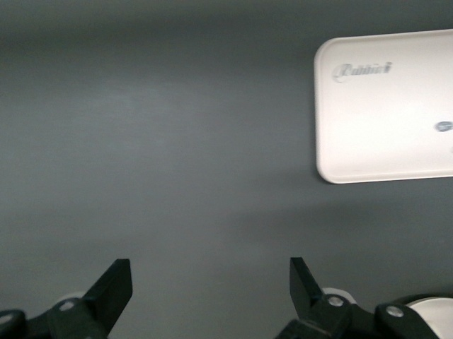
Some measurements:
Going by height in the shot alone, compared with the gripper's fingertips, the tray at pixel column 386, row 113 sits higher.
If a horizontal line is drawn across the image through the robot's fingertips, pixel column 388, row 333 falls below it.
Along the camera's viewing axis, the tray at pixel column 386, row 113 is 429 millimeters out.
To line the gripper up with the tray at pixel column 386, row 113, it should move 258 millimeters to the right and 132 millimeters up.
